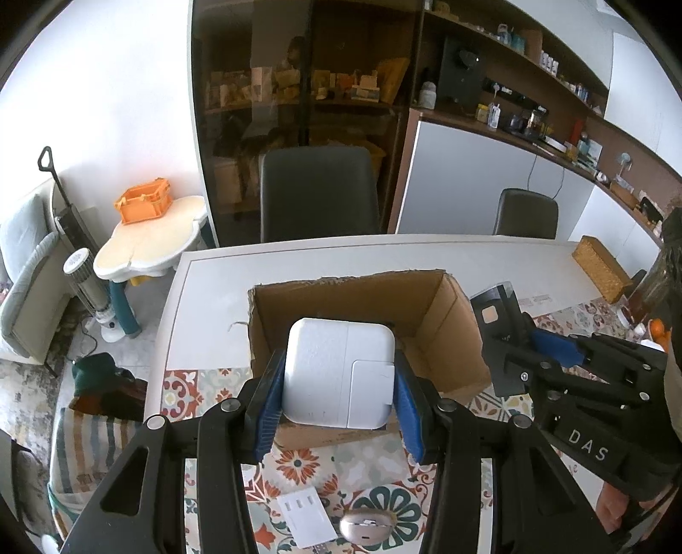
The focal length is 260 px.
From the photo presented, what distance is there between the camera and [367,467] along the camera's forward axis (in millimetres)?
271

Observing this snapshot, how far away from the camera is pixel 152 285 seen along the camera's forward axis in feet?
4.48

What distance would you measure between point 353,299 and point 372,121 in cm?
103.2

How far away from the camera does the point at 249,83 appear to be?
2.404 feet

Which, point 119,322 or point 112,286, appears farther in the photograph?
point 119,322

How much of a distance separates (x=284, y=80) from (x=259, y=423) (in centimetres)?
110.3

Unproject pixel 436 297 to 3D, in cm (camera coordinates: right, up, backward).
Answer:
(12.8, -1.0, -32.7)

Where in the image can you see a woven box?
[601, 269]

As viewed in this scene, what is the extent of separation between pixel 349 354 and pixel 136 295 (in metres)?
1.75

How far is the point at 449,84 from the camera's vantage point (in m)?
0.93

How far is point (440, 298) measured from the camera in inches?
12.48

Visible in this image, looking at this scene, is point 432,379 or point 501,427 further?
point 432,379

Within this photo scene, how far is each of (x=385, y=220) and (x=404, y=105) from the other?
1.937 feet

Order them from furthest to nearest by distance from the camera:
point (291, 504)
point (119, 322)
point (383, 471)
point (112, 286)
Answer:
point (119, 322) > point (112, 286) > point (383, 471) > point (291, 504)

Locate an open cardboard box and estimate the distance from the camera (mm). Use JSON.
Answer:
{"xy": [431, 298], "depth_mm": 333}

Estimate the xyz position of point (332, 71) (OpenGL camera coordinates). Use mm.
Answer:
(-27, 973, -870)

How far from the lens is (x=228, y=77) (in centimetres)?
70.3

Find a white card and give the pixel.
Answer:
[305,516]

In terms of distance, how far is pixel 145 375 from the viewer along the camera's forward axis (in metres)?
0.99

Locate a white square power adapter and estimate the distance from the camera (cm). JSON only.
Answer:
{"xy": [337, 371], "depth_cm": 9.7}

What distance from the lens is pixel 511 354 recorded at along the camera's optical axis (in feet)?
0.39
